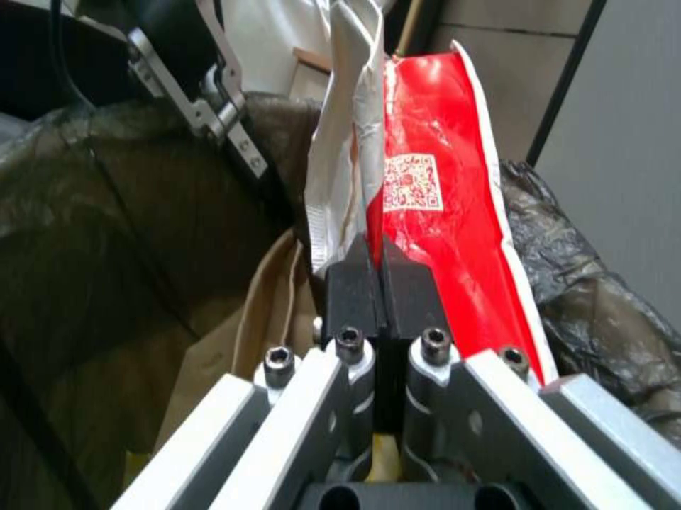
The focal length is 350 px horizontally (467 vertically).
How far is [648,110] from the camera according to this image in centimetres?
38.8

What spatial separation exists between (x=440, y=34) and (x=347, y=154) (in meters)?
0.649

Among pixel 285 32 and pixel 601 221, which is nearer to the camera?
pixel 601 221

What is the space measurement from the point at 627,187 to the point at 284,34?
57.3 cm

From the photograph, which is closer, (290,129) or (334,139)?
(334,139)

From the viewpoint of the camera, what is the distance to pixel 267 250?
0.833 ft

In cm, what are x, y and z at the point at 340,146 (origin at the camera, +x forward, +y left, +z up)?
(15.6, 0.1, 3.7)

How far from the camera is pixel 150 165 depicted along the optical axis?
0.600ft

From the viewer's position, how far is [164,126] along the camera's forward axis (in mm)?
181

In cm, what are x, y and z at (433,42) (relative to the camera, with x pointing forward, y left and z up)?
(71.5, -19.3, 33.4)

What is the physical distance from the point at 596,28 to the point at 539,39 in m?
0.078

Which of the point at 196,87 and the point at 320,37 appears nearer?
the point at 196,87

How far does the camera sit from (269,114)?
217 millimetres

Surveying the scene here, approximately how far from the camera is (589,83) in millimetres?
441

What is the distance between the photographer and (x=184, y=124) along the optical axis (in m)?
0.185

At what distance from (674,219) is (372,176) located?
416 mm

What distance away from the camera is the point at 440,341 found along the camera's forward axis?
0.092m

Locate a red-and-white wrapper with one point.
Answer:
(440, 205)
